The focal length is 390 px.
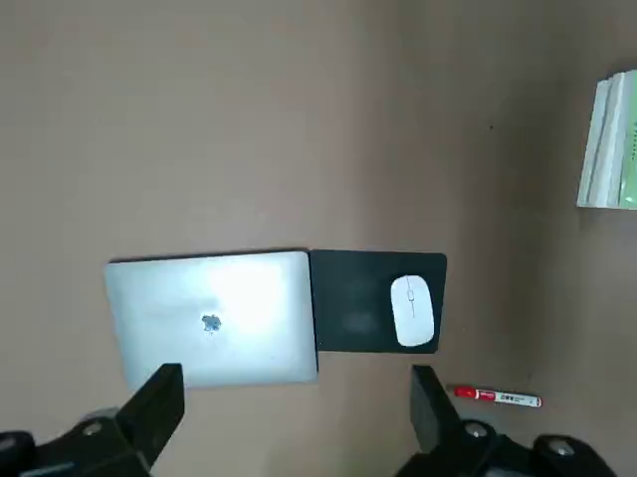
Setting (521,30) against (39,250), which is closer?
(521,30)

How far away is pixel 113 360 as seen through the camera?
0.61 metres

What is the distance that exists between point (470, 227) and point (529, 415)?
340 millimetres

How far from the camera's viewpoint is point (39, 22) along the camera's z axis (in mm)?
511

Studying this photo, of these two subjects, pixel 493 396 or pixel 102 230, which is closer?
pixel 102 230

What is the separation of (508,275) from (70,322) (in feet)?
2.23

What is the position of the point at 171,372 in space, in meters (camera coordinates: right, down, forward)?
(-0.051, 0.044, 0.131)

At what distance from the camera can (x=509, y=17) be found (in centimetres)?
51.1

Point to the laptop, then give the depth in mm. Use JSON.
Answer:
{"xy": [215, 318], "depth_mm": 585}

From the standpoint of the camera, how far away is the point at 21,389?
62.3 centimetres

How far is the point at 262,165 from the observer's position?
1.807 ft

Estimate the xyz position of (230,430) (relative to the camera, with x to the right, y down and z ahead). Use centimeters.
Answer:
(-15.0, 31.2, 63.9)

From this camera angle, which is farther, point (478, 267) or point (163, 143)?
point (478, 267)

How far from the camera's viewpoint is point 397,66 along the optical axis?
1.719 feet

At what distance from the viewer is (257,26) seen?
0.51 meters

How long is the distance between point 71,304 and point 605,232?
2.690ft

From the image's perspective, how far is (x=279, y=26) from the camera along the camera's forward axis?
1.684ft

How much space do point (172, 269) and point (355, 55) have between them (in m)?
0.40
